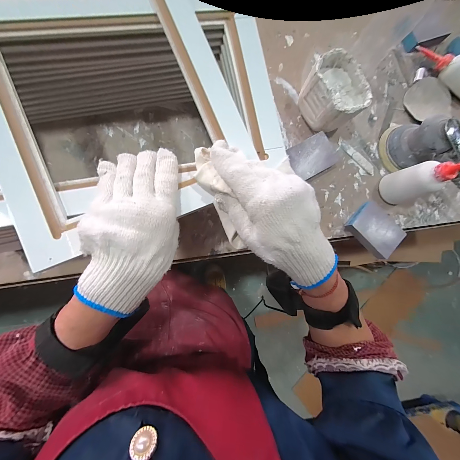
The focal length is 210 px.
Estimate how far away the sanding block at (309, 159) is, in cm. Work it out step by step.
Edge pixels: (292, 168), (335, 144)
Real size ≈ 9.9 cm
Size in the image = √((335 − 292)² + (168 − 144)²) = 49 px
Distance = focal length × real size / size in the image = 210 × 9.9 / 49 = 42.4 cm
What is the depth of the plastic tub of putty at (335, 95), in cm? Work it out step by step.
Edge pixels: (300, 111), (361, 68)
Real size ≈ 14.4 cm
Size in the image = √((361 − 300)² + (111 − 68)²) = 75 px
Distance = focal length × real size / size in the image = 210 × 14.4 / 75 = 40.3 cm
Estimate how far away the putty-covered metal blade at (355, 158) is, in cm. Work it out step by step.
Edge pixels: (338, 141), (374, 171)
Real size ≈ 10.1 cm
Size in the image = √((374 − 338)² + (171 − 141)²) = 47 px
Distance = focal length × real size / size in the image = 210 × 10.1 / 47 = 45.1 cm
